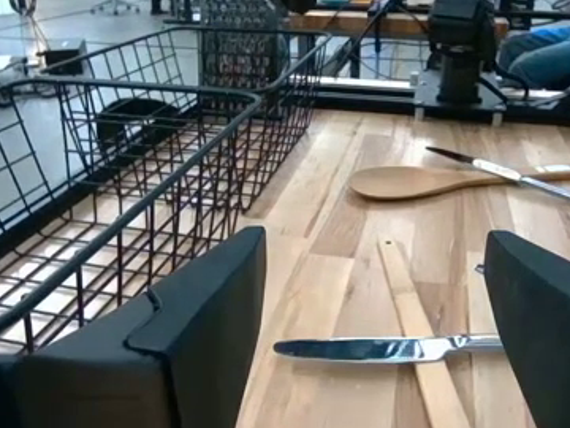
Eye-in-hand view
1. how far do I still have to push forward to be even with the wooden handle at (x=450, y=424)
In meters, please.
0.110 meters
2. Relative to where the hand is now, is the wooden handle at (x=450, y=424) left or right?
right
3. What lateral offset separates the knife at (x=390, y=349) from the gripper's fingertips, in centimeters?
2.4 centimeters right
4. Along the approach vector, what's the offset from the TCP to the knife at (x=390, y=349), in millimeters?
160 millimeters
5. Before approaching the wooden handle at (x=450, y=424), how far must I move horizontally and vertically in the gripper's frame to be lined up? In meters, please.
0.051 meters right, then 0.158 meters down
